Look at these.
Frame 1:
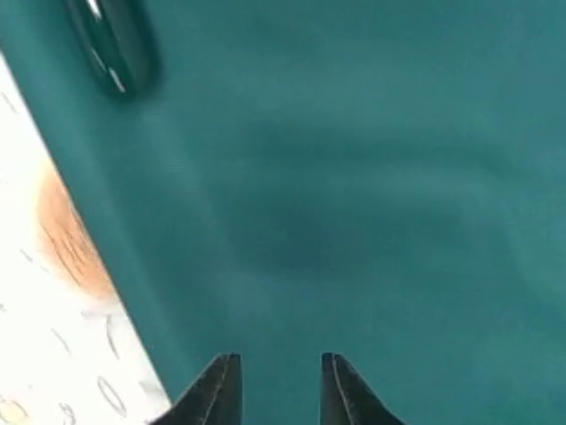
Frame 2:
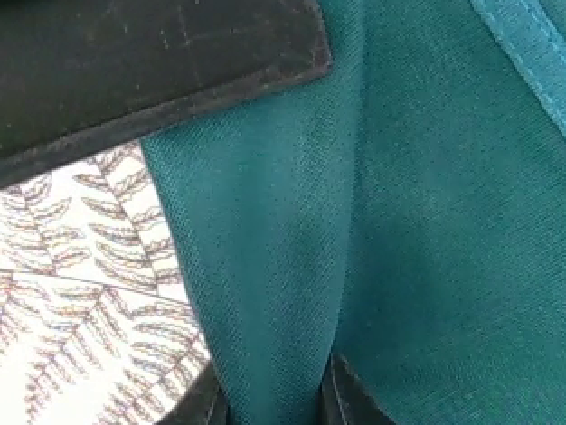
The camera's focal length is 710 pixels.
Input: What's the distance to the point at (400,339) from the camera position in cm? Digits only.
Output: 14.8
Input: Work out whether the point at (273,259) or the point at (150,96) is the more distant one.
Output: point at (273,259)
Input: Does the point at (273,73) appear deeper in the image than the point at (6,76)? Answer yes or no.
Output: Yes
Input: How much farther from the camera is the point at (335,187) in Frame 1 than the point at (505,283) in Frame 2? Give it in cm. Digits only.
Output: 4.2
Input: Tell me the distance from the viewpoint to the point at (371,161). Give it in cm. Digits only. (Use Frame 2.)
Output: 14.1
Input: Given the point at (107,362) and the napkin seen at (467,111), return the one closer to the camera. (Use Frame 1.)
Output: napkin seen at (467,111)
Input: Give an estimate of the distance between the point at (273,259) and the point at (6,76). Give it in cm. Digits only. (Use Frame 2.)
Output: 6.0
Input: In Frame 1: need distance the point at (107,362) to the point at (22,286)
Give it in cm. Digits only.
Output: 3.3
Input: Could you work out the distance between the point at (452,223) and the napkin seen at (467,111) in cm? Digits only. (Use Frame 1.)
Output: 2.9
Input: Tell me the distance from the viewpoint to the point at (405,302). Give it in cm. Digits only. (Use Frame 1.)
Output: 19.4
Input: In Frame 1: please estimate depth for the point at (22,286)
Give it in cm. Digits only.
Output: 20.5
